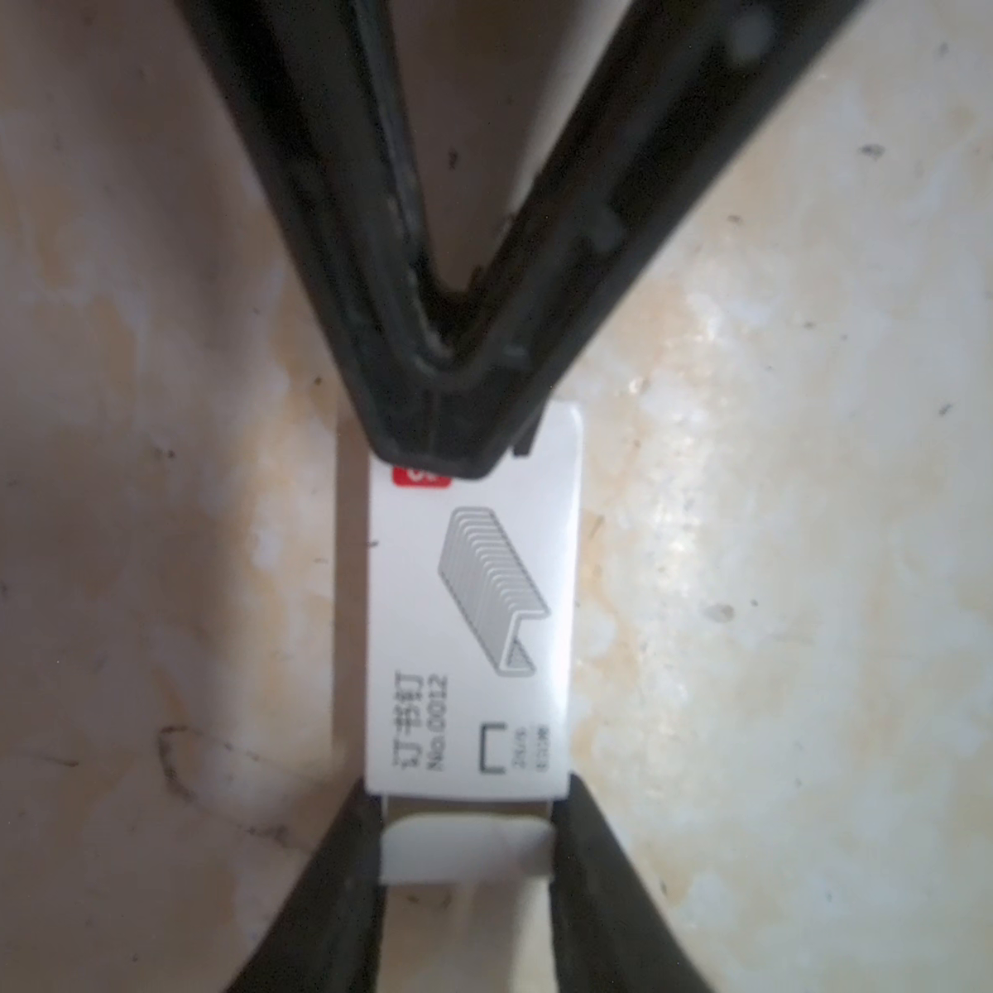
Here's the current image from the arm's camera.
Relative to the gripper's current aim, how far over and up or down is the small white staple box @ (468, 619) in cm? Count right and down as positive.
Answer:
(+0.1, -3.7)
